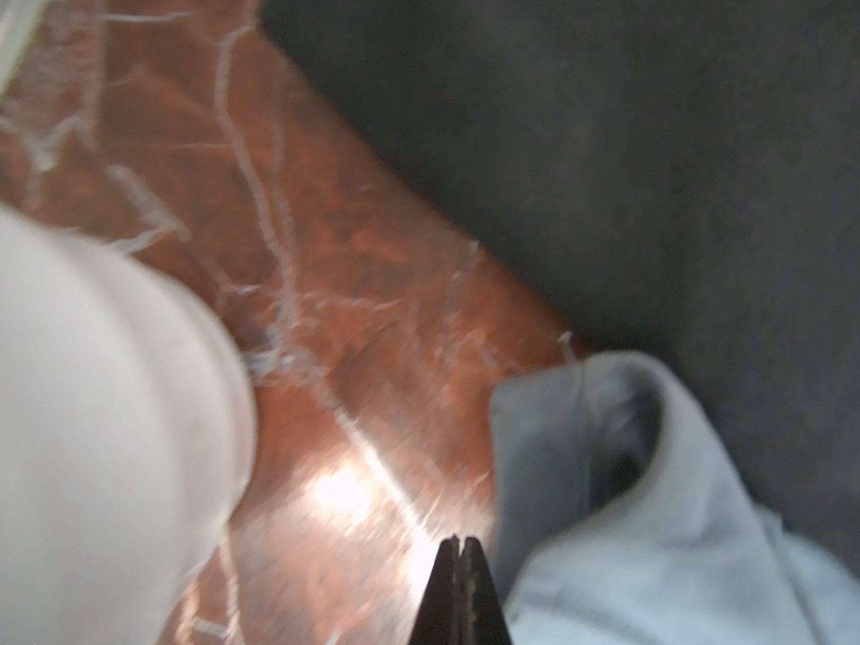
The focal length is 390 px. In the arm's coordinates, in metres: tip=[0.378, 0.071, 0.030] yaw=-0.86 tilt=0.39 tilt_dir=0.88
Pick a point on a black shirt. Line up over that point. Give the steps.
Black shirt: at (686, 178)
Where the gripper would land: (461, 518)
Offset right in the image: about 0.048 m
Offset up in the image: about 0.082 m
Image right, in the arm's axes = (cos(yaw), sin(yaw)) = (cos(-0.86), sin(-0.86)) = (0.652, -0.758)
Image up, in the arm's axes = (-sin(yaw), cos(yaw)) = (0.758, 0.652)
Move = offset right * image right + offset up * image up = 0.048 * (0.652, -0.758) + 0.082 * (0.758, 0.652) = (0.093, 0.017) m
New position = tip + move = (0.378, 0.071) + (0.093, 0.017) = (0.471, 0.088) m
Distance to move = sqrt(0.093^2 + 0.017^2) = 0.095 m
Lined up to begin with (within 0.02 m)? 0.095 >= 0.02, so no
